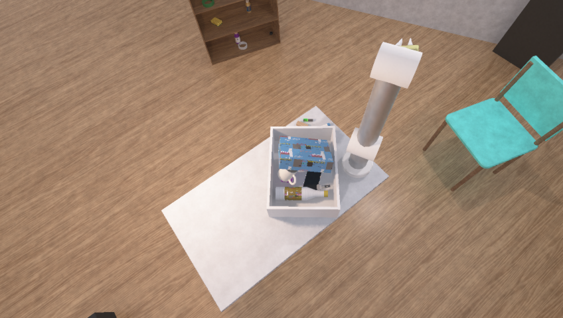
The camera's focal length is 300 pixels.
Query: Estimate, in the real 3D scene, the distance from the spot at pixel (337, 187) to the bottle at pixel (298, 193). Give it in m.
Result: 0.17 m
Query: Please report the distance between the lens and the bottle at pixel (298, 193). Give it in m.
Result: 1.31 m
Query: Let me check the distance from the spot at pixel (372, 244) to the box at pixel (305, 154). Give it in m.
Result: 1.23 m
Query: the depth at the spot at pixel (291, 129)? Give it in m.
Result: 1.40 m
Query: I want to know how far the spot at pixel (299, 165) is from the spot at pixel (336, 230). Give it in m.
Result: 1.14 m
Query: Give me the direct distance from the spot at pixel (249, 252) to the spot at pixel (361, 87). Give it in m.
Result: 2.05 m
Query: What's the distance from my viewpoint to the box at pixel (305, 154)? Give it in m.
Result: 1.26 m
